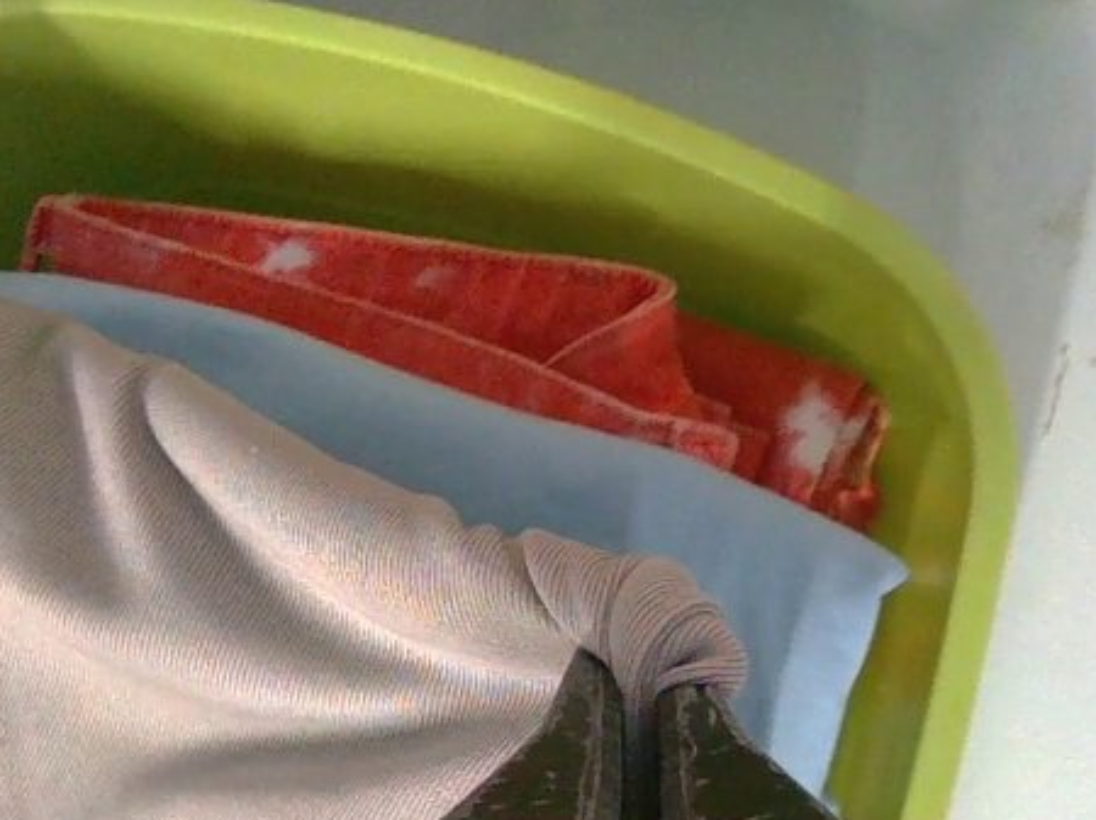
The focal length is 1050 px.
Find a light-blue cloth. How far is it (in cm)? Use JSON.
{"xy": [527, 470], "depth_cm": 20.1}
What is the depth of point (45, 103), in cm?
24.9
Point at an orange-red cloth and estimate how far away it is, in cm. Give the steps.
Location: (556, 334)
Endpoints: (102, 197), (879, 438)
Size in the image = √((879 - 102)² + (438 - 197)²) = 814 px
True size ≈ 19.3 cm
Distance = focal length × true size / size in the image = 1050 × 19.3 / 814 = 24.9 cm
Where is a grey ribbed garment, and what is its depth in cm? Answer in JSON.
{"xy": [25, 616], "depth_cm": 18.6}
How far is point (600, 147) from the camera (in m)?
0.22
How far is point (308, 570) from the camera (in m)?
0.17
